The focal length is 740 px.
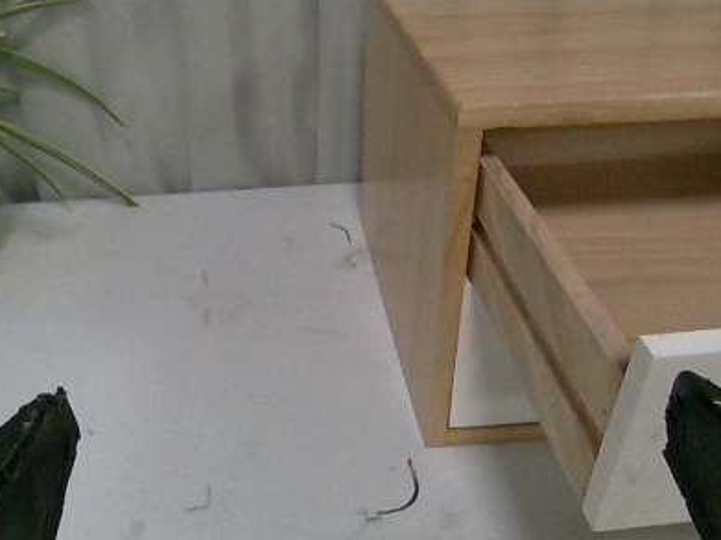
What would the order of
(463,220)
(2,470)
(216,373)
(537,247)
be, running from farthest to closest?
(216,373), (463,220), (537,247), (2,470)

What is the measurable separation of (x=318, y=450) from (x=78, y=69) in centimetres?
36.7

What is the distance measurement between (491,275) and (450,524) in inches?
5.61

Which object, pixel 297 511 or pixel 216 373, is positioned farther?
pixel 216 373

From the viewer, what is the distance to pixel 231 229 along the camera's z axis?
2.011 feet

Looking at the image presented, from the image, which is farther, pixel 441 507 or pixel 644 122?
pixel 441 507

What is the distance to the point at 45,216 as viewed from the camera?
61.7cm

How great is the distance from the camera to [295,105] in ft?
2.061

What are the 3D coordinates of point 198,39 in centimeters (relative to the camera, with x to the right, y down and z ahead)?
(-13.1, -18.6, 57.4)

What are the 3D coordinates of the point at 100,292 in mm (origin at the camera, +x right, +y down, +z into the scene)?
(-194, 17, 534)

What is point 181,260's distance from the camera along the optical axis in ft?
1.876

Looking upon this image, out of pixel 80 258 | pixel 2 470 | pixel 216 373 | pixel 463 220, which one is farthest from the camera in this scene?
pixel 80 258

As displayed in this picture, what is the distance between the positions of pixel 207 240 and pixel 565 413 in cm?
38.8

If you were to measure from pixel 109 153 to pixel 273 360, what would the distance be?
0.267 metres

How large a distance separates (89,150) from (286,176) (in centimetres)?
17.7

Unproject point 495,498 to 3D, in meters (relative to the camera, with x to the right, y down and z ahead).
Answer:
(0.070, 0.120, 0.405)

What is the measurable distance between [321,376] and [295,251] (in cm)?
14.4

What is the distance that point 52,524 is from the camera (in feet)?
0.297

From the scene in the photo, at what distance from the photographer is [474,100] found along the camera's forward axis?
1.045 ft

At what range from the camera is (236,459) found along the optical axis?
417 mm

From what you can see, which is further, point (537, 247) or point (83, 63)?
point (83, 63)

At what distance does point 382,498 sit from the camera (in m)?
0.402

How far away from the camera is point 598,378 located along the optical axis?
9.59 inches
